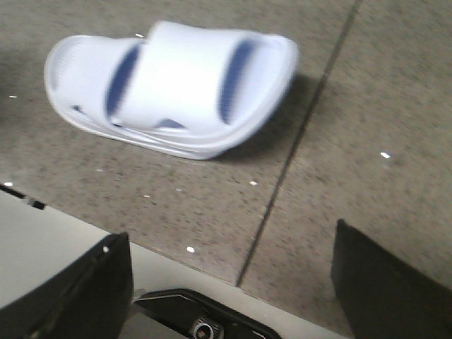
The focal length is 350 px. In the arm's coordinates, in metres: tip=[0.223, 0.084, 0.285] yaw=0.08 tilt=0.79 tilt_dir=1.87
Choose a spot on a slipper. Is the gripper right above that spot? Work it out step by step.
Slipper: at (186, 92)
Where the gripper would land: (281, 288)
Error right in the picture ≈ -0.053 m
Error up in the picture ≈ 0.138 m
Picture right, in the arm's axes = (cos(yaw), sin(yaw)) = (cos(0.08), sin(0.08)) = (0.997, 0.080)
Picture up, in the arm's axes = (-sin(yaw), cos(yaw)) = (-0.080, 0.997)
Move = error right * picture right + error up * picture up = -0.053 * (0.997, 0.080) + 0.138 * (-0.080, 0.997) = (-0.064, 0.133) m
Target = tip + move = (0.223, 0.084) + (-0.064, 0.133) = (0.159, 0.217) m
Distance to move = sqrt((-0.064)^2 + 0.133^2) = 0.148 m
Lined up (within 0.02 m)? 0.148 >= 0.02, so no
